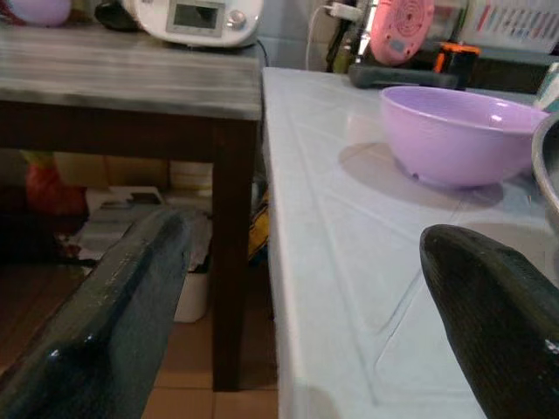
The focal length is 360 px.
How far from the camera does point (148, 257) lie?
0.072 m

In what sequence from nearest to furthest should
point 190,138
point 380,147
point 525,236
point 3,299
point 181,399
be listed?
point 525,236 → point 380,147 → point 190,138 → point 181,399 → point 3,299

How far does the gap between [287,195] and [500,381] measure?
0.670ft

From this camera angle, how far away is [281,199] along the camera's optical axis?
260 mm

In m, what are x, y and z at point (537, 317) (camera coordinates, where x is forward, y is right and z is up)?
(0.061, 0.044, -0.019)

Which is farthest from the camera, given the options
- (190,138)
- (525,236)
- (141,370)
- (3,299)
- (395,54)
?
(3,299)

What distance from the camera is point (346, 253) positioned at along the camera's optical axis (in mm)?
209

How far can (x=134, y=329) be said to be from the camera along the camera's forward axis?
65mm

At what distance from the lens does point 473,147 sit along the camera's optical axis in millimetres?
254

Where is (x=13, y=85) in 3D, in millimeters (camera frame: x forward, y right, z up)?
(413, -316, 145)

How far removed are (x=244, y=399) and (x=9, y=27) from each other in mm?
961

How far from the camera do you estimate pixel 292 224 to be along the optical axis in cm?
23.1

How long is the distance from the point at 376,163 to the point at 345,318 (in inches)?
7.99

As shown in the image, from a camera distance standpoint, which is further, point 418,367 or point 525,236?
point 525,236

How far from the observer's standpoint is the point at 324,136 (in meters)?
0.387

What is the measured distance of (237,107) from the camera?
0.451 m

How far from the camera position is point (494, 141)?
24.6 cm

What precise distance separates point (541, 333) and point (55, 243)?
1.255 meters

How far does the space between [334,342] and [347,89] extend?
536 mm

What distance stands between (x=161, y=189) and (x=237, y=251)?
1.641 feet

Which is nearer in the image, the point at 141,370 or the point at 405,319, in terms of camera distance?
the point at 141,370

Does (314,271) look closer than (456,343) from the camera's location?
No

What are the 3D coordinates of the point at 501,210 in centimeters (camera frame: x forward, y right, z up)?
(27.8, 17.2, -0.2)
